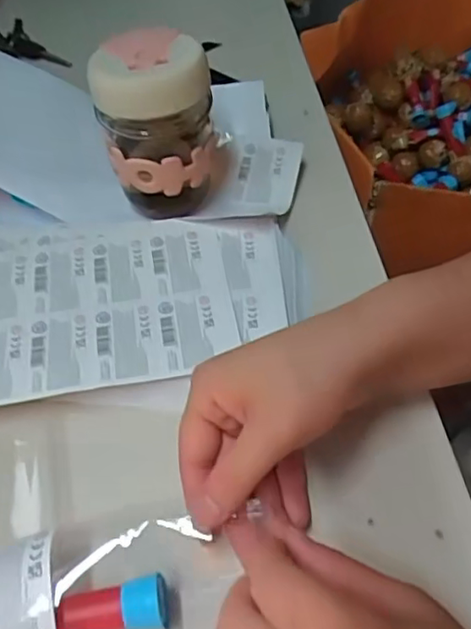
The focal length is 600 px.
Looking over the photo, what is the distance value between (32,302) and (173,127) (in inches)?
5.83

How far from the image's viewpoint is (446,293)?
1.013 feet

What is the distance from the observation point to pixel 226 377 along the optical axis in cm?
30.1

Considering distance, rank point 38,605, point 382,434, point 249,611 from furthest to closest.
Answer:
point 382,434 > point 38,605 > point 249,611

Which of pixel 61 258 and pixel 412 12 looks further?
pixel 412 12

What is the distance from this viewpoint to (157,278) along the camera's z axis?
0.400m

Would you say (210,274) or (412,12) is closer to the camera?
(210,274)

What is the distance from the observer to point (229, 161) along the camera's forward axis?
0.491m

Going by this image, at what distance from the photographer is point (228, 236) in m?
0.422

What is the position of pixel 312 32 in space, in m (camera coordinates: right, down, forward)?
(0.103, -0.377, 0.787)

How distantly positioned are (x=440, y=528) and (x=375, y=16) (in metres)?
0.747

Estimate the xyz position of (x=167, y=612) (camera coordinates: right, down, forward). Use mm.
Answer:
(-31, 137, 279)

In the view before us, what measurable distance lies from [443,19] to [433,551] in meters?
0.872

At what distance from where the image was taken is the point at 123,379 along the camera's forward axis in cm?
35.4

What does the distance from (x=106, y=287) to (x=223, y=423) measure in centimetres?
14.3

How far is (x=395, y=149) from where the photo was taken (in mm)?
919

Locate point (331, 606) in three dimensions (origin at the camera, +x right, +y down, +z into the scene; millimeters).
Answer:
(33, 101, 210)

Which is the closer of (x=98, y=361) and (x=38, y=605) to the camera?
(x=38, y=605)

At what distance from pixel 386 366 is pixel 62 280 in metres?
0.223

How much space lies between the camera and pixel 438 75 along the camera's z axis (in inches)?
35.20

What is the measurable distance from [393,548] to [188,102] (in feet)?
0.951

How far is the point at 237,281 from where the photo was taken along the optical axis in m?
0.397

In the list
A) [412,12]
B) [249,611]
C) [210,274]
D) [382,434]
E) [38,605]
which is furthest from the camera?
[412,12]
